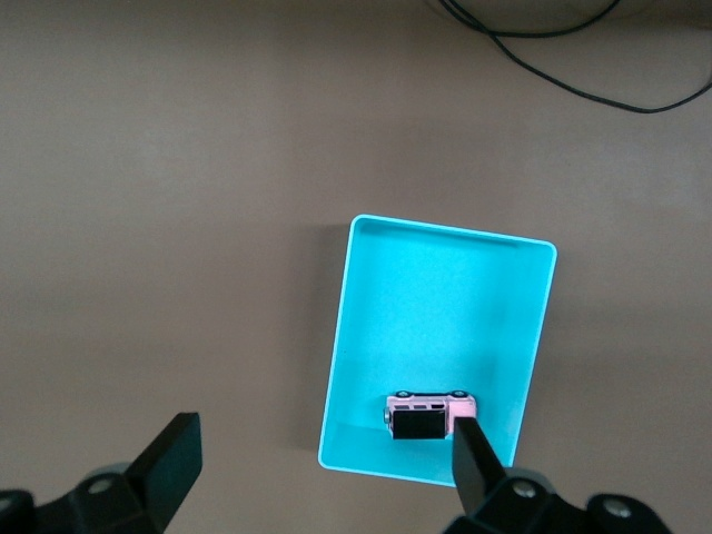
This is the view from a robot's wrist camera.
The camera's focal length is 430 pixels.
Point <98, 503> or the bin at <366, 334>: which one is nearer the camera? point <98, 503>
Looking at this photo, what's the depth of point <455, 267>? about 59.1 centimeters
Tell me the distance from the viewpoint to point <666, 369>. about 60.3 centimeters
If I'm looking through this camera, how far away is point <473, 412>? about 57.8 centimeters
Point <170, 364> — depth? about 63.0 centimeters
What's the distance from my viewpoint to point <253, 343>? about 62.1 centimeters
